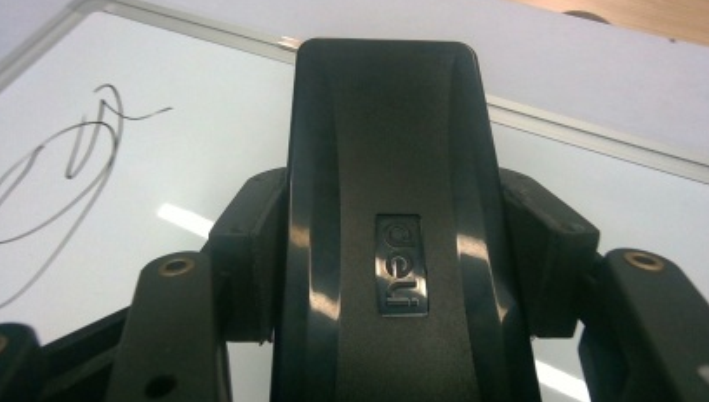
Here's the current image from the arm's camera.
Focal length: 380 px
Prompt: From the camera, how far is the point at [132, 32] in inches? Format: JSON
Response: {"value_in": 9.7}

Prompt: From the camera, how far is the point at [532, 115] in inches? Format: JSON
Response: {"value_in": 8.3}

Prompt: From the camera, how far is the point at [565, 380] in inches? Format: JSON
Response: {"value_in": 6.0}

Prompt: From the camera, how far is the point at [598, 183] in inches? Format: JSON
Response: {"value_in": 7.6}

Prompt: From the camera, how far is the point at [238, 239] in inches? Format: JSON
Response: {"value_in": 2.7}

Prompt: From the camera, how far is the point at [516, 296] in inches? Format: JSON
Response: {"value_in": 2.9}

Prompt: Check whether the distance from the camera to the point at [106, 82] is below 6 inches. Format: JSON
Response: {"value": false}

